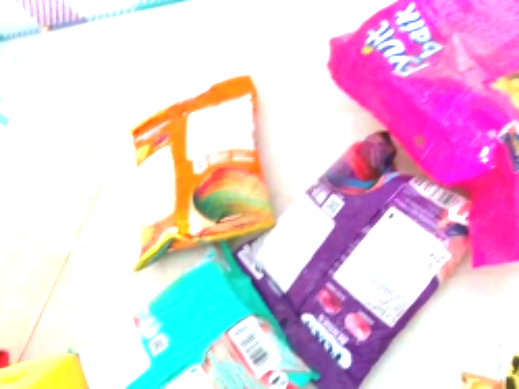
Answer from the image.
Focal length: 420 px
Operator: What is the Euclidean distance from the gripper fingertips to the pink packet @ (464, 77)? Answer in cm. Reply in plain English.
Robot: Distance from the fingertips to the pink packet @ (464, 77): 23.0cm.
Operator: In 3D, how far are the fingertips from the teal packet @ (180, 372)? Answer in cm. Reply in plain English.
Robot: Measured at the fingertips, my distance to the teal packet @ (180, 372) is 20.6cm.
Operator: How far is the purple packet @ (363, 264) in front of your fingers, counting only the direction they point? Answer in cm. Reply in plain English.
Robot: Along where the gripper points, the separation between its tips and the purple packet @ (363, 264) is 15.9cm.
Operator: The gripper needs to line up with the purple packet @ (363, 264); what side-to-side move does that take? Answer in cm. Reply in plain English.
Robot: The lateral offset of the purple packet @ (363, 264) from the gripper fingertips is 4.5cm right.
